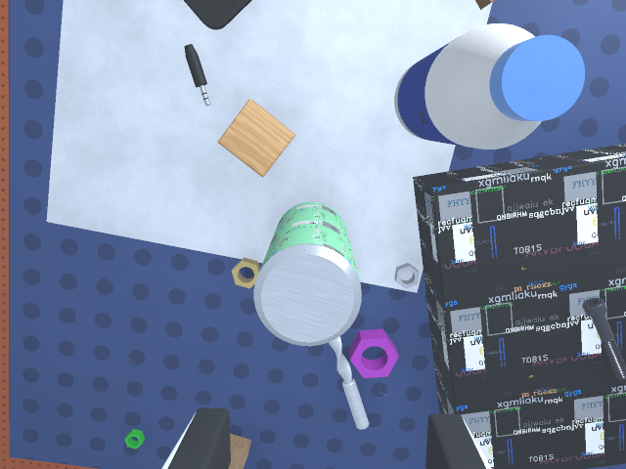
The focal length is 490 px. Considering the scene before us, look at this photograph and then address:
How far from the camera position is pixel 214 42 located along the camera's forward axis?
13.27 inches

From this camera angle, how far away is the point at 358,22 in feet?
1.093

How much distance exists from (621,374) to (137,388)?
35.2 centimetres

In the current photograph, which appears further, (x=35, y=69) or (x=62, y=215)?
(x=62, y=215)

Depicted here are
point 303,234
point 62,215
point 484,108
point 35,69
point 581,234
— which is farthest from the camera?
point 62,215

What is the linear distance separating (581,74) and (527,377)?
0.710ft

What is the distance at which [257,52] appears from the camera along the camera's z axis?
1.110 ft

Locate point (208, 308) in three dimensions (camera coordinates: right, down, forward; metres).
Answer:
(-0.081, 0.058, 0.382)

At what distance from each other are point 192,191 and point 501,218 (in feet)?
0.703

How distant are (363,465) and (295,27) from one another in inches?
13.74

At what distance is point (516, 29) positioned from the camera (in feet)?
0.706

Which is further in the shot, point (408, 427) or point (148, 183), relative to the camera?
point (408, 427)

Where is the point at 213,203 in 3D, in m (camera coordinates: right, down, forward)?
(-0.073, -0.023, 0.362)

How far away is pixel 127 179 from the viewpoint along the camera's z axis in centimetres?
35.9

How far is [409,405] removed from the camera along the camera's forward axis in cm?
39.9

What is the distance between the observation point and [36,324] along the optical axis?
0.387 m

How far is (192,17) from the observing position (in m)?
0.334

